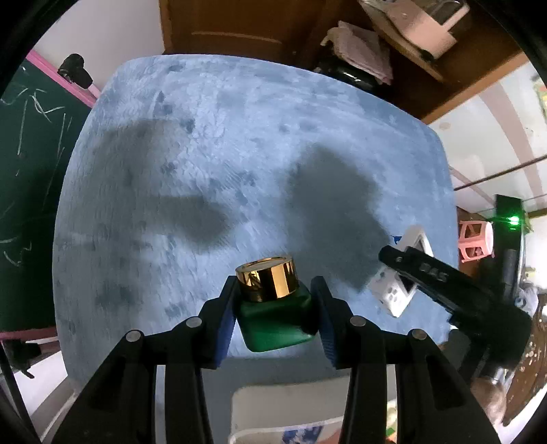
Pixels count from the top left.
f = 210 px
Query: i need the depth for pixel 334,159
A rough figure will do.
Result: 25 centimetres
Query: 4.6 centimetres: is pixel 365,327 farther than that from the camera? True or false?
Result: True
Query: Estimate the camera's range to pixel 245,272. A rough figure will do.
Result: 9 centimetres
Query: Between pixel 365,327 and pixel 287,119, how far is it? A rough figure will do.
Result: 24 centimetres
